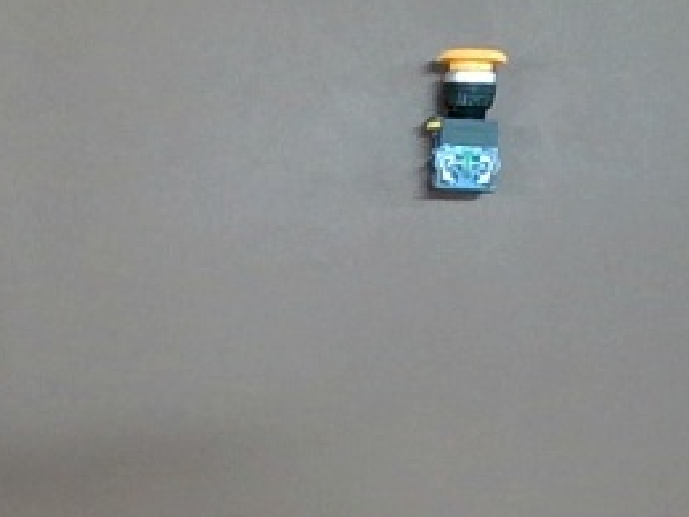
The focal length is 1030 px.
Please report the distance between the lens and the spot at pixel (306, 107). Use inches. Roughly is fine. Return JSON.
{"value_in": 24}
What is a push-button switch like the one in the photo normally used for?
It is pressed by hand to control an electrical circuit, such as starting or stopping a machine.
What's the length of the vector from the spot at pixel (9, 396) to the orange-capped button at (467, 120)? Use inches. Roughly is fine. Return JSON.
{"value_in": 12}
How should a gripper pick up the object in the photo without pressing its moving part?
Grip it by the sides of its body and avoid pushing on the cap.
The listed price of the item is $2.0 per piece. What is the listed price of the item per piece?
$2.0 per piece
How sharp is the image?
It is rather soft and blurry, so fine details are hard to make out.
